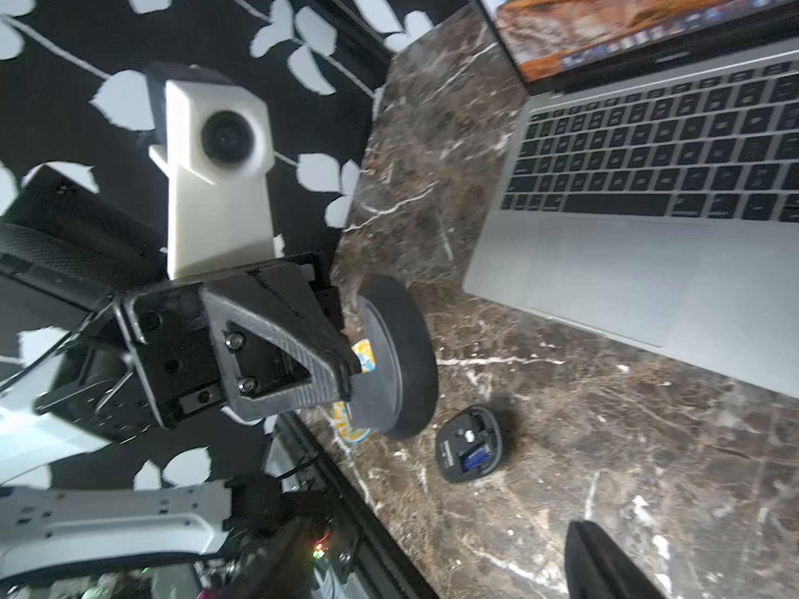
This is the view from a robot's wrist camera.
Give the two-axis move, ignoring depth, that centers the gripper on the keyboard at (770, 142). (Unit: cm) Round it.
Right by 22 cm, up by 8 cm
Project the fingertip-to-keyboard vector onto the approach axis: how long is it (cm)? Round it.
20 cm
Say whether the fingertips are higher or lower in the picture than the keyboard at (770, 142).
Lower
